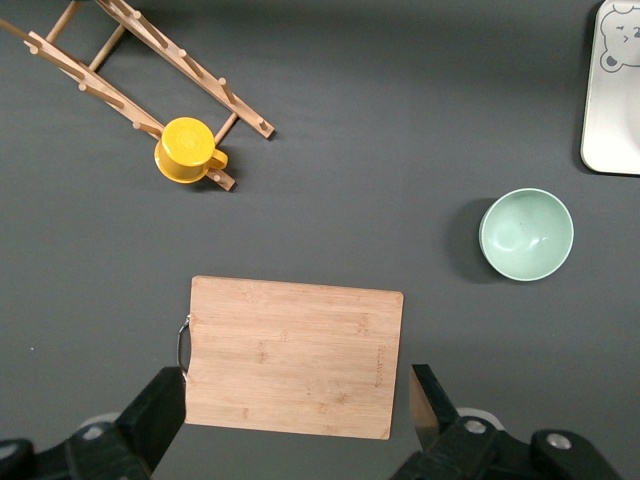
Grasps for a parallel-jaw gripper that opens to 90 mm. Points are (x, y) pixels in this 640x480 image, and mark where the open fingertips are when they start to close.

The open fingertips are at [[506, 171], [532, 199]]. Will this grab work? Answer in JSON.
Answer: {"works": false, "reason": "finger_hits_object"}

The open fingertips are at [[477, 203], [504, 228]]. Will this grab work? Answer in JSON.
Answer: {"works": true}

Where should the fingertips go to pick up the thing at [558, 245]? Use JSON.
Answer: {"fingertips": [[511, 227], [531, 183]]}

